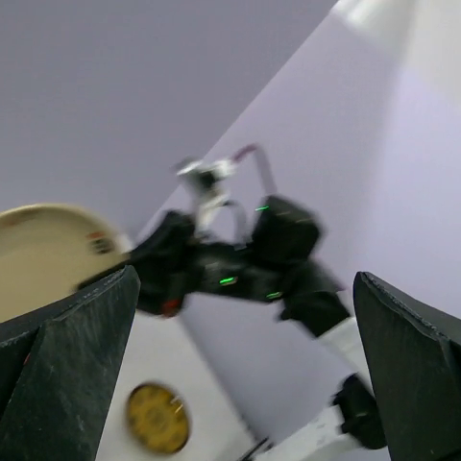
(1) Depth reading at the yellow plate near (157, 418)?
Solution: 75.9 cm
(2) Depth reading at the held plate near (20, 264)?
Solution: 32.1 cm
(3) The yellow plate near (157, 418) width?
Solution: 14.9 cm
